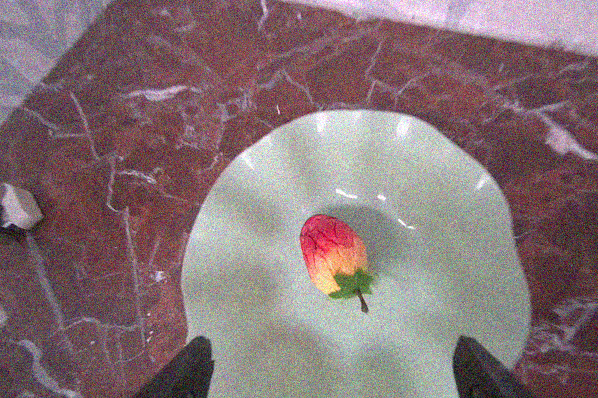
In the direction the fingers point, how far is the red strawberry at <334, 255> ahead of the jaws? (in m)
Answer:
Something like 0.099 m.
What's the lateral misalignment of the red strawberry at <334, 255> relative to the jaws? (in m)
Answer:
Roughly 0.005 m to the right for the red strawberry at <334, 255>.
